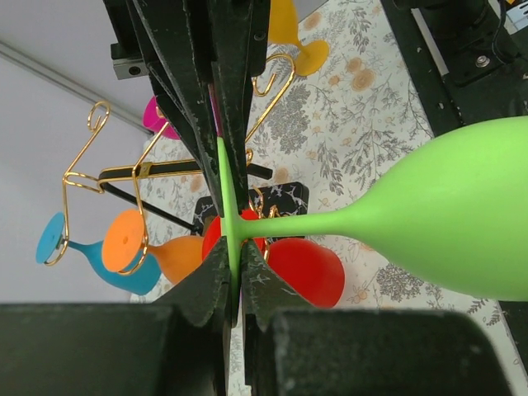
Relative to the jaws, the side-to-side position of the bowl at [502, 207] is 91 mm right.
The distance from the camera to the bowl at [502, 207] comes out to 120 mm.
